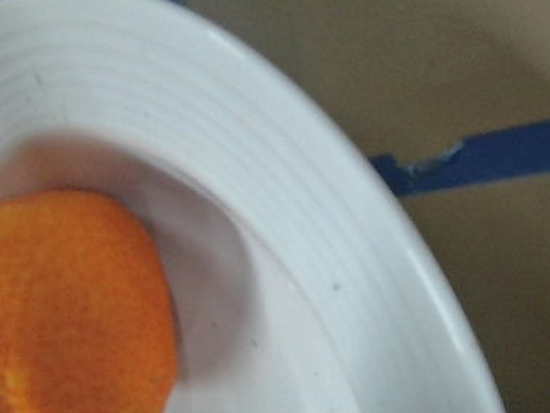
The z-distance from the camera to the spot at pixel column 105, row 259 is 16.7 centimetres.
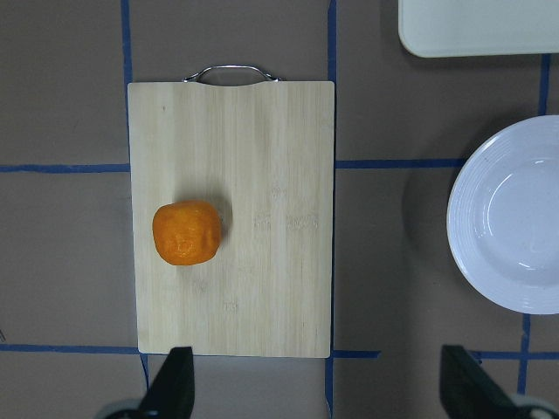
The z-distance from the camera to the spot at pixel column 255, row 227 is 48.3 centimetres.
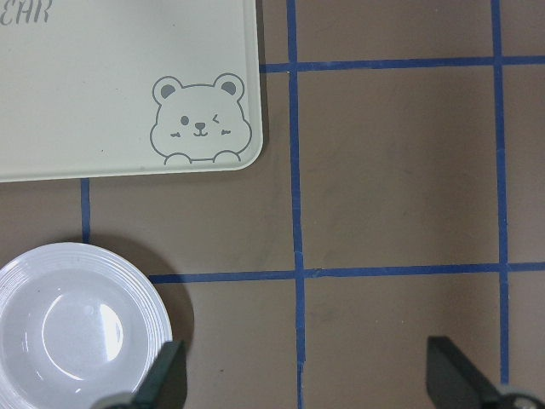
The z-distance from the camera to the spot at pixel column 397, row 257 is 46.4 centimetres.
